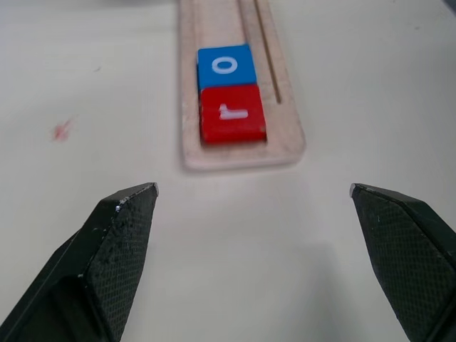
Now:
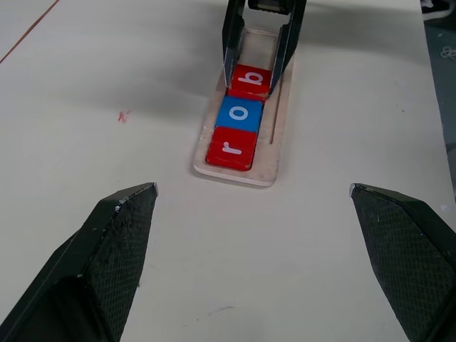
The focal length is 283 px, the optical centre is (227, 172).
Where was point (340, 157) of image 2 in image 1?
[371, 98]
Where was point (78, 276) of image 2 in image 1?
on the gripper
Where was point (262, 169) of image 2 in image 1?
[284, 139]
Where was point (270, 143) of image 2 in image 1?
[279, 103]
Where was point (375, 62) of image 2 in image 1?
out of view
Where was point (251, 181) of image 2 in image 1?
[273, 160]
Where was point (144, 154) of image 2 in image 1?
[108, 165]
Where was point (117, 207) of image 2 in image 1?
on the gripper
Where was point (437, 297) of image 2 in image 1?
on the gripper
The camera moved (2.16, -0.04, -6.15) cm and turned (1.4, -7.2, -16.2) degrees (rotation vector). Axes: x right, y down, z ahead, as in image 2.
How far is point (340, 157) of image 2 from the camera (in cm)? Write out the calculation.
Same point in image 1: (371, 98)
Lens distortion: small
Without the rotation = (371, 98) rotated by (-1.4, 7.2, 16.2) degrees = (434, 151)
Parallax in x = 434 - 340 = 94 px
Pixels from centre = 434 - 227 = 207 px
Depth = (focal length × move right - pixels from centre × move ahead) / parallax = (283 × 2.16 - 207 × (-6.15)) / 94 = (611.28 - (-1273.05)) / 94 = 1884.33 / 94 = 20.0 cm
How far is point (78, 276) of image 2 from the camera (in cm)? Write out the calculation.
Same point in image 1: it moves with the camera, so can't triangulate
Estimated depth ≈ 5.5 cm
